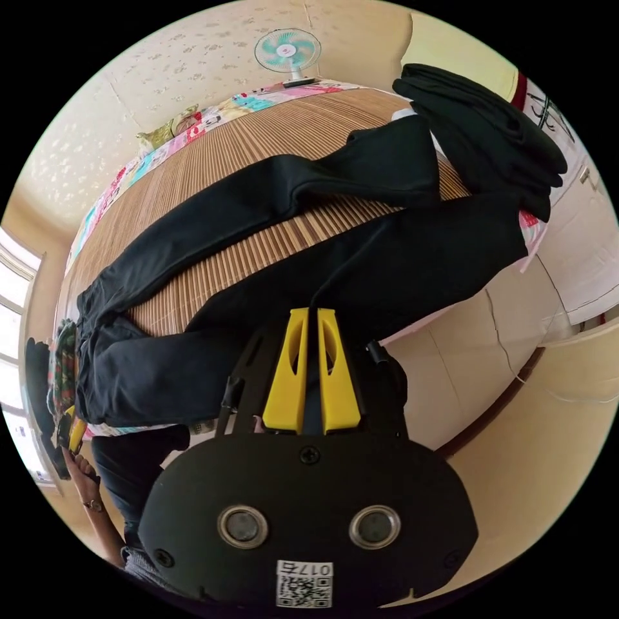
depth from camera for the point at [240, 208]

21.1 centimeters

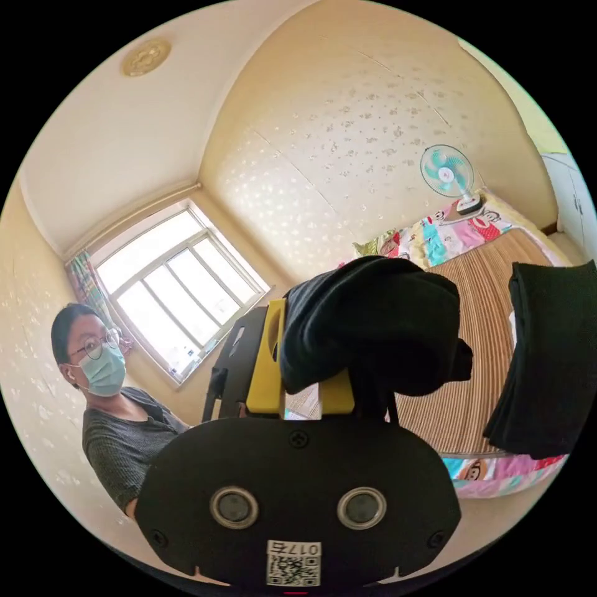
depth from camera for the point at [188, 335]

212.6 centimeters

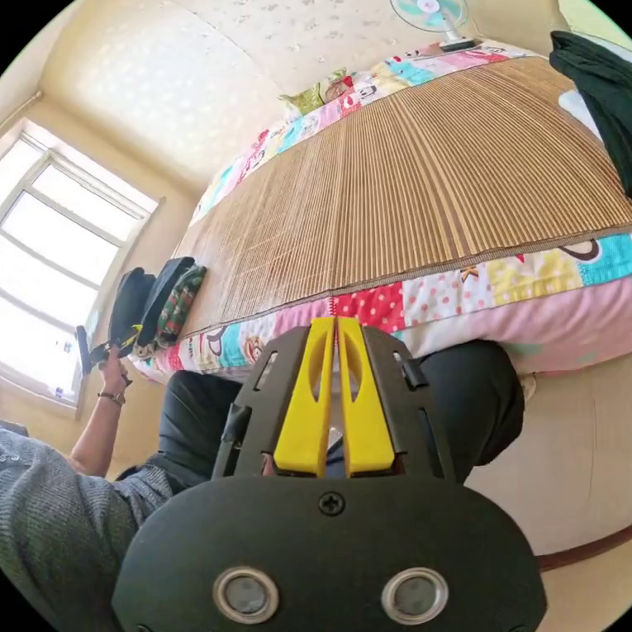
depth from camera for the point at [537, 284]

20.5 centimeters

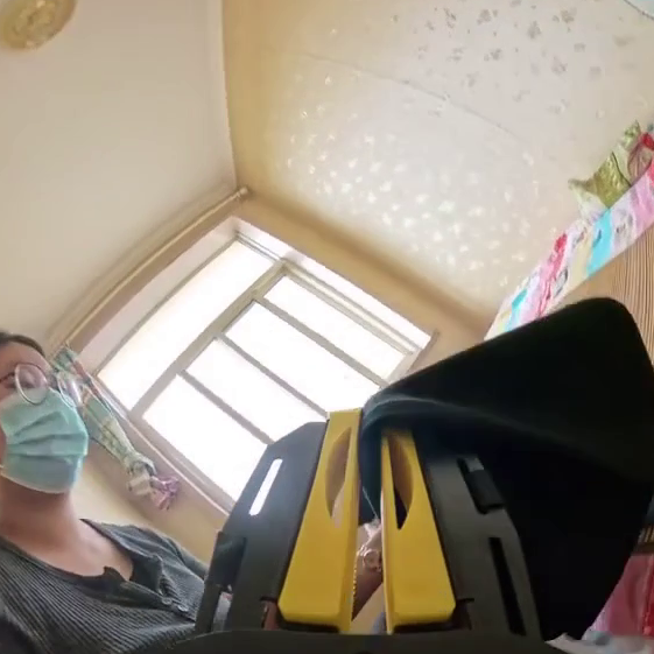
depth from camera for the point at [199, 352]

269.8 centimeters

